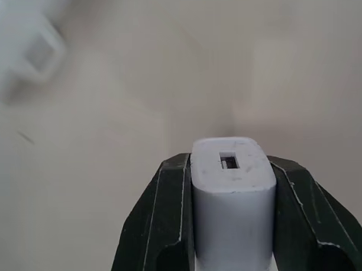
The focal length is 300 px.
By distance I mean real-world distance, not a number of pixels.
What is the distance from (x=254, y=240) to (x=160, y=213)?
2.8cm

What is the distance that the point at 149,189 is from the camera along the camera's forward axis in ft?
0.24

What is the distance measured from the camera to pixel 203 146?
9.5 centimetres

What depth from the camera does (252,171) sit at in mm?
81

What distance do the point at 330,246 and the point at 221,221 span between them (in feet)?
0.09

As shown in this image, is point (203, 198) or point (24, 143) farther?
point (24, 143)

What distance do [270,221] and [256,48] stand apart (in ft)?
0.28

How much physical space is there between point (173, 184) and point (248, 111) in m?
0.08

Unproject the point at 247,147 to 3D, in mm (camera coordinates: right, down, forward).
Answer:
(21, 4, 94)

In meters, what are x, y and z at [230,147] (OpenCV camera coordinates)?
(0.015, 0.004, 0.094)

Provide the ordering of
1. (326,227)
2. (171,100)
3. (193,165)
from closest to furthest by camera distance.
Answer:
(326,227), (193,165), (171,100)

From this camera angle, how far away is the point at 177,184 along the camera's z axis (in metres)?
0.07

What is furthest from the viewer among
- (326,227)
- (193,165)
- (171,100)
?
(171,100)

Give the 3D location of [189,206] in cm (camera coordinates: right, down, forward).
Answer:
(0.2, 1.6, 6.8)

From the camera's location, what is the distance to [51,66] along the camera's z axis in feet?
0.44

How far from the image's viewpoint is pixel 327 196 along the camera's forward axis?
0.222 ft

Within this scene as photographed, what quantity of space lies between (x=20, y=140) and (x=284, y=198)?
0.13 metres

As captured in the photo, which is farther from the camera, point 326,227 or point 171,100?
point 171,100

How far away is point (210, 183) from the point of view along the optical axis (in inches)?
3.01

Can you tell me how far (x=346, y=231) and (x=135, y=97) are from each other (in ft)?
0.34

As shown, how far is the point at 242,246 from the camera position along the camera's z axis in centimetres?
7.8

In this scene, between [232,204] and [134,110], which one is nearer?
[232,204]

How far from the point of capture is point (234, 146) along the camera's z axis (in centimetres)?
9.4
